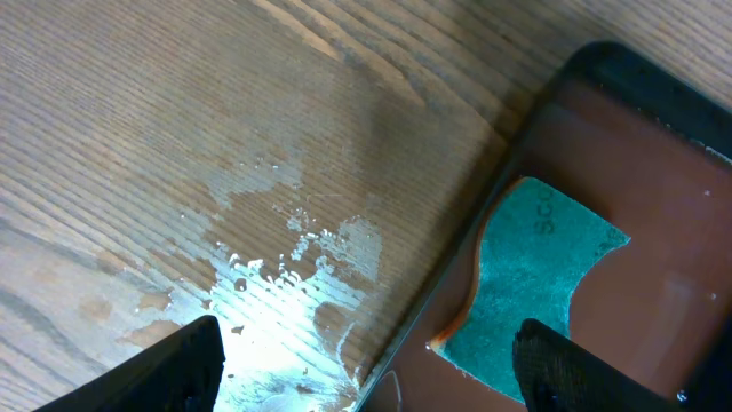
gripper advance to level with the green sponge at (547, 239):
4.2 in.
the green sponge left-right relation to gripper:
Right.
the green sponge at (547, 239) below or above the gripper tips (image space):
Above.
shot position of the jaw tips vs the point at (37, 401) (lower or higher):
Higher.
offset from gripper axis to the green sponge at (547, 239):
Right: 3.9 in; down: 1.4 in.
